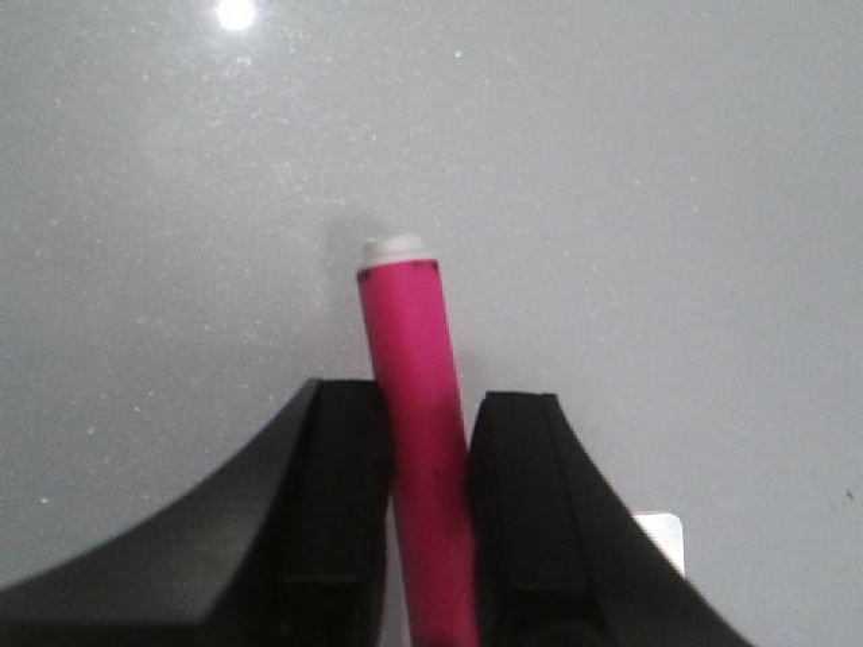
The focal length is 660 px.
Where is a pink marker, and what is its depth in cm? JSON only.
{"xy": [399, 276], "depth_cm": 10.4}
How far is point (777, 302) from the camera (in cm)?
14.1
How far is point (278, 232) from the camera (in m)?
0.13
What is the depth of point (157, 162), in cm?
12.3
